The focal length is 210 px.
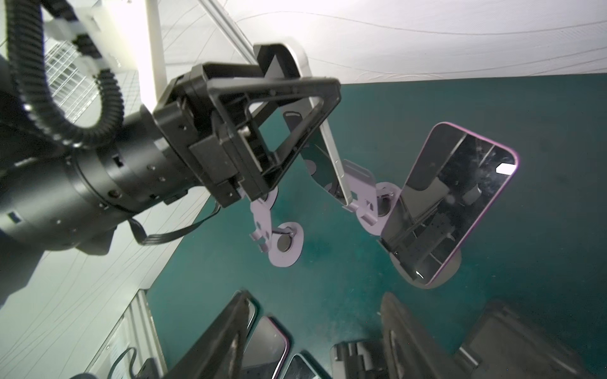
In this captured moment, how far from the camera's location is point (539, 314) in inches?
8.38

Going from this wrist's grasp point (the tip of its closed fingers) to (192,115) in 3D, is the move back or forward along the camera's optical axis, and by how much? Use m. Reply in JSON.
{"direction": "forward", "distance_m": 0.030}

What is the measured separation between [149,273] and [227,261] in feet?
1.101

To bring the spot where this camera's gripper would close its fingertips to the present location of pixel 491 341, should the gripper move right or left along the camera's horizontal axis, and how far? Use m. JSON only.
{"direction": "right", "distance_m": 0.128}

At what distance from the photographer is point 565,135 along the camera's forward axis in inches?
10.54

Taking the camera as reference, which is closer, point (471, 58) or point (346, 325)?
point (346, 325)

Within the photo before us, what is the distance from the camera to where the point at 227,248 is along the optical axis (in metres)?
0.506

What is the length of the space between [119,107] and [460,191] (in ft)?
0.821

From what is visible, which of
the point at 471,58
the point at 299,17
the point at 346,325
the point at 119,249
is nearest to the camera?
the point at 346,325

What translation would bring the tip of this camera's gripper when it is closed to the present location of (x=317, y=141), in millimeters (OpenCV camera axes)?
(4, -81, 72)

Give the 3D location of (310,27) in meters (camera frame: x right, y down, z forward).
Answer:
(-0.009, -0.329, 0.479)

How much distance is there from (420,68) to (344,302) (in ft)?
1.401

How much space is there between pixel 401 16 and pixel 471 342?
0.430 m

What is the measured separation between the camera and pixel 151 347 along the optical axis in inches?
19.00

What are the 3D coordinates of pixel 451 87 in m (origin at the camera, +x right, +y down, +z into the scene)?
(0.252, -0.165, 0.390)

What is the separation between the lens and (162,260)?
64.0 cm

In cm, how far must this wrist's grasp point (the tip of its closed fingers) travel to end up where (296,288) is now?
29.8

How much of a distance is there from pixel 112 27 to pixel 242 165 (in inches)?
3.63

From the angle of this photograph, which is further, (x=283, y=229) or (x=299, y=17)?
(x=299, y=17)

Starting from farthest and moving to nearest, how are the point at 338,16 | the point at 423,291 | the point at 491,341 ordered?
the point at 338,16, the point at 423,291, the point at 491,341

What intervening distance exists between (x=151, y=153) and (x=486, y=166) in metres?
0.235

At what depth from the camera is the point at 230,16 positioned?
0.588m

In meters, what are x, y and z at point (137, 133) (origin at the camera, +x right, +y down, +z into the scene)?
(-0.106, -0.028, 0.126)

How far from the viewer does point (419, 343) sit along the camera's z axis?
62 millimetres

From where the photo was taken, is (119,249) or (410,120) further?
(119,249)

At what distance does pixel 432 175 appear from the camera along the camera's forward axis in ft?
0.663

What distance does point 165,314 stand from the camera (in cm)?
51.3
